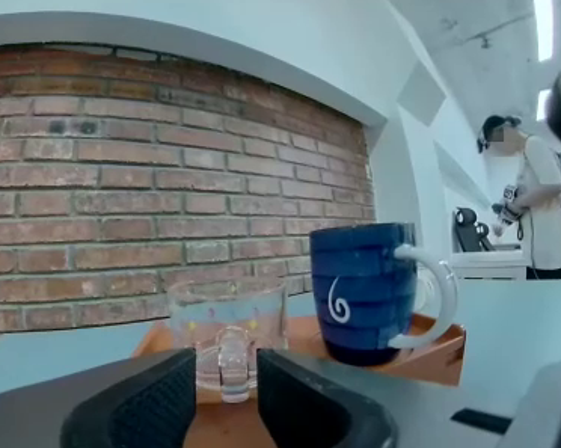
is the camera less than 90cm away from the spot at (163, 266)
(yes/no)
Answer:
yes
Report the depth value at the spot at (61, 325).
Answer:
~29.0cm
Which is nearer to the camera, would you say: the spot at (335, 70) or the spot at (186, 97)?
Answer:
the spot at (186, 97)
